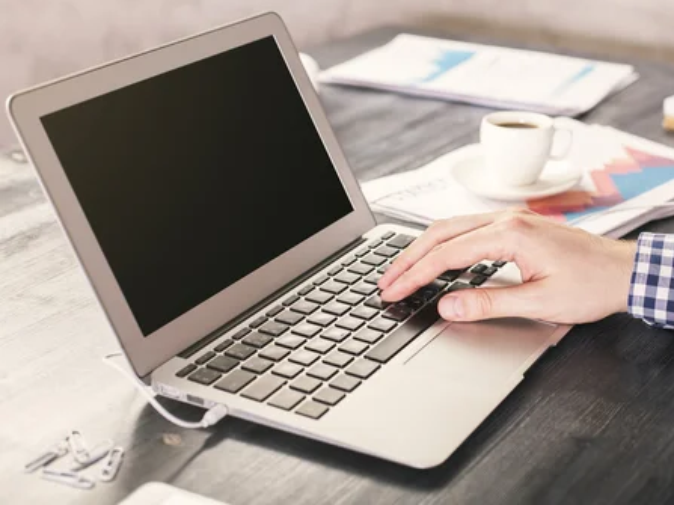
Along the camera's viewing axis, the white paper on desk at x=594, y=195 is 133.9 cm out.
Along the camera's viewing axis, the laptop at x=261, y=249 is 114.3 cm out.
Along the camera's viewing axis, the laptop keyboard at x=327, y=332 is 109.7 cm out.
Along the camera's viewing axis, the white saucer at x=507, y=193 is 131.6 cm out.
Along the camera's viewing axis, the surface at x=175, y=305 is 107.7 cm out.
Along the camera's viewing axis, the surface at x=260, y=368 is 105.9 cm out.
